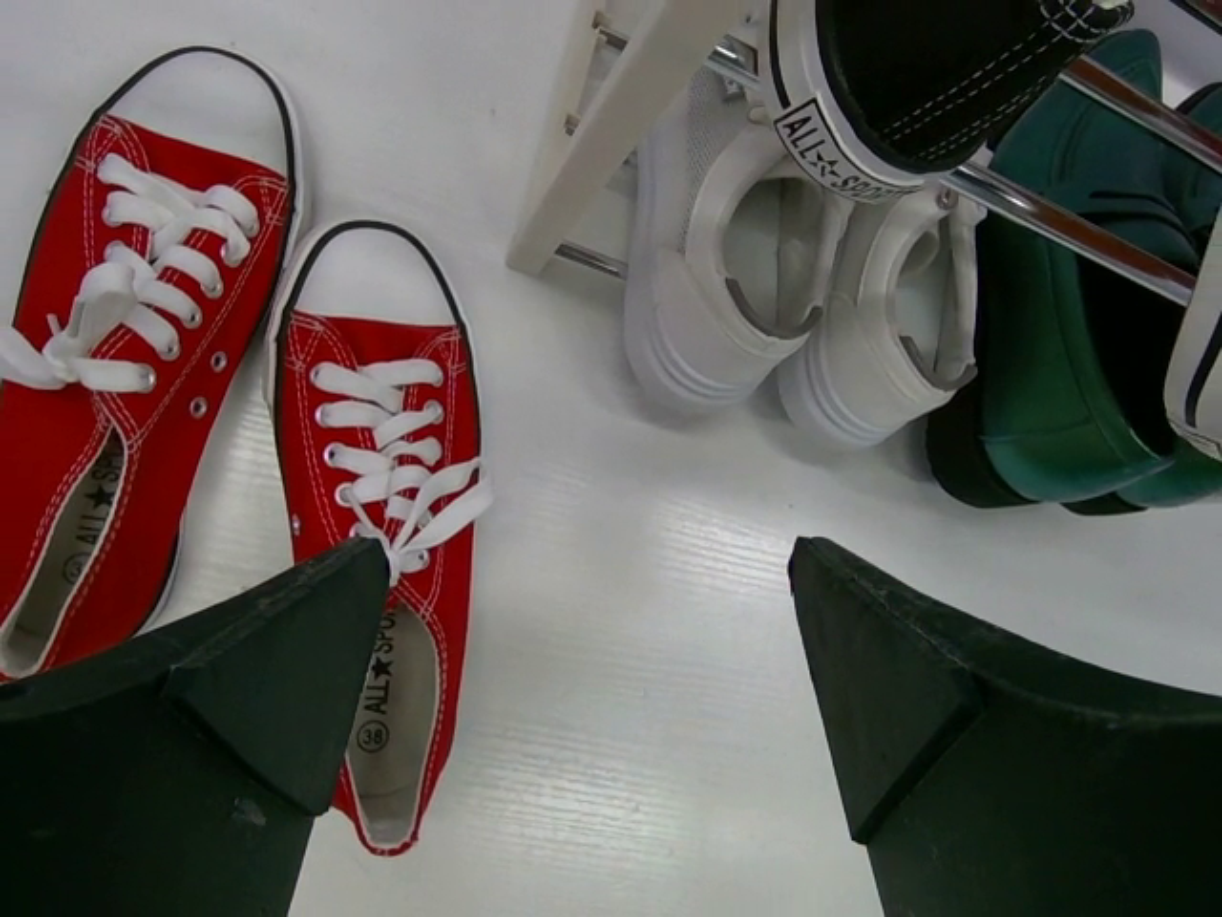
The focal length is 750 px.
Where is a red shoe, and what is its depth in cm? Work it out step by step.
Location: (371, 386)
Opposite edges: (345, 223), (435, 784)
Size in the image = √((435 - 345)² + (784 - 223)²) = 568 px
Physical size ≈ 22.4 cm
Depth = focal length × physical size / size in the image = 750 × 22.4 / 568 = 29.6 cm
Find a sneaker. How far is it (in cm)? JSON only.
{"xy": [172, 214], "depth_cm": 27.8}
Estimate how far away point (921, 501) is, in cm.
44.5
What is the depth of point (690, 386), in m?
0.33
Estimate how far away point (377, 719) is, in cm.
31.3
